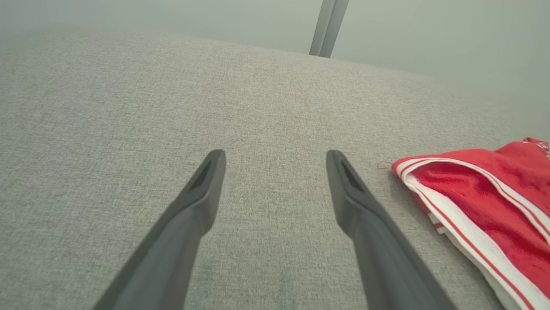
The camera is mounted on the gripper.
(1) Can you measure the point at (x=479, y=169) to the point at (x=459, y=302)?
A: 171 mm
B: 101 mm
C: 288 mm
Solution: B
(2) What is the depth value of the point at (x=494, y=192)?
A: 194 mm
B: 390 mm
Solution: A
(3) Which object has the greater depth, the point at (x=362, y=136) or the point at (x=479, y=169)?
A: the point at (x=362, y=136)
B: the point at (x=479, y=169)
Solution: A
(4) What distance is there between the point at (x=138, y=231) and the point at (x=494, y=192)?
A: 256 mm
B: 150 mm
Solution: A
